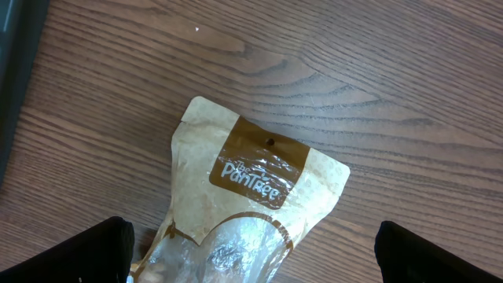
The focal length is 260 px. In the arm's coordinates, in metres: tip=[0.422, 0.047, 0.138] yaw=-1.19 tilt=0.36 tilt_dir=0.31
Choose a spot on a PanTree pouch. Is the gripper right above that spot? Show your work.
PanTree pouch: pixel (257, 185)
Going straight down, the gripper lands at: (247, 168)
Offset right in the picture ≈ 0.008 m
Offset up in the picture ≈ -0.015 m
Picture right, in the arm's axes = (cos(yaw), sin(yaw)) = (cos(-1.19), sin(-1.19)) = (0.372, -0.928)
Picture up, in the arm's axes = (-sin(yaw), cos(yaw)) = (0.928, 0.372)
Move = offset right × picture right + offset up × picture up = 0.008 × (0.372, -0.928) + (-0.015) × (0.928, 0.372) = (-0.011, -0.013) m
New position = tip + move = (0.422, 0.047) + (-0.011, -0.013) = (0.411, 0.034) m
Distance to move = √((-0.011)² + (-0.013)²) = 0.017 m
Lined up (within 0.02 m)? 0.017 < 0.02, so yes
